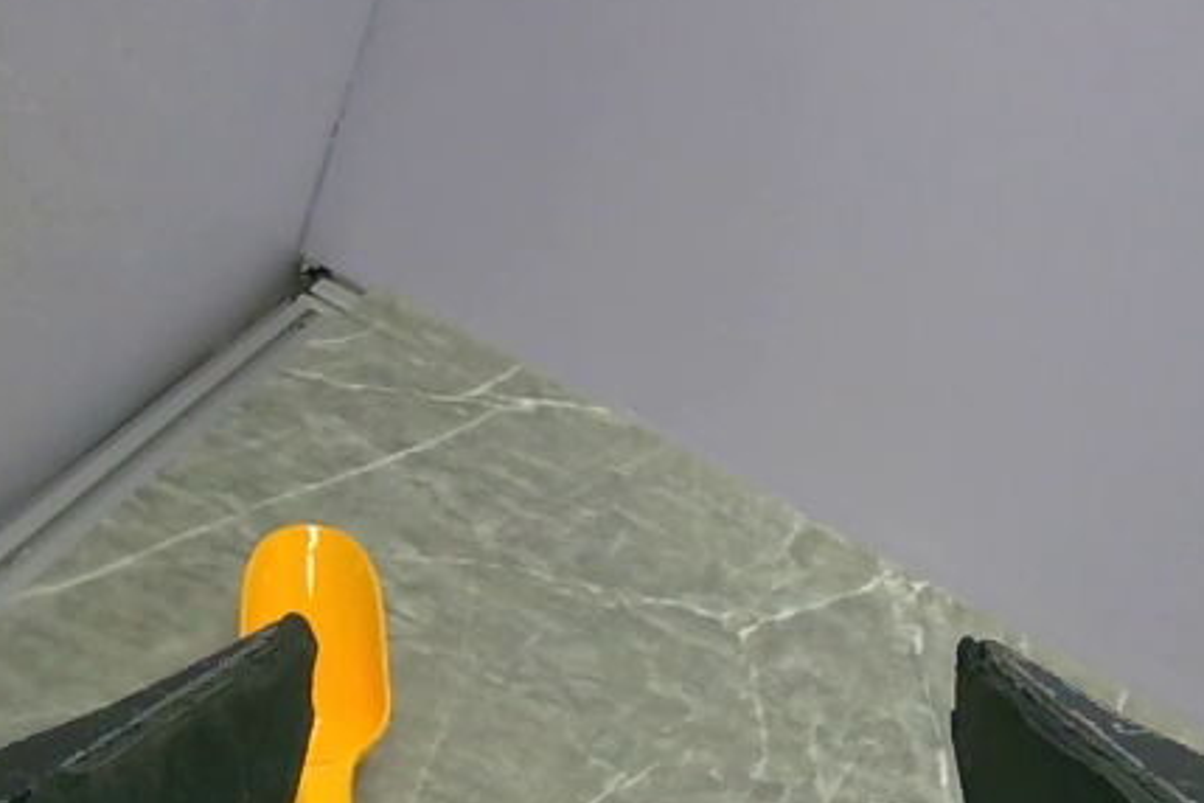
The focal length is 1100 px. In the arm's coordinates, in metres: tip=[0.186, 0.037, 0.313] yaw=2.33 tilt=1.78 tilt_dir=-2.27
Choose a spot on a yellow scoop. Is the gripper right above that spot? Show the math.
Yellow scoop: pixel (310, 568)
Spot straight below the gripper: below the image
Offset right in the image ≈ -0.052 m
Offset up in the image ≈ 0.250 m
Image right, in the arm's axes = (cos(yaw), sin(yaw)) = (cos(2.33), sin(2.33)) = (-0.688, 0.725)
Image up, in the arm's axes = (-sin(yaw), cos(yaw)) = (-0.725, -0.688)
Move = offset right × image right + offset up × image up = -0.052 × (-0.688, 0.725) + 0.250 × (-0.725, -0.688) = (-0.145, -0.210) m
Goal = tip + move = (0.186, 0.037) + (-0.145, -0.210) = (0.041, -0.173) m
Distance to move = √((-0.145)² + (-0.210)²) = 0.255 m
Lined up (within 0.02 m)? 0.255 ≥ 0.02, so no
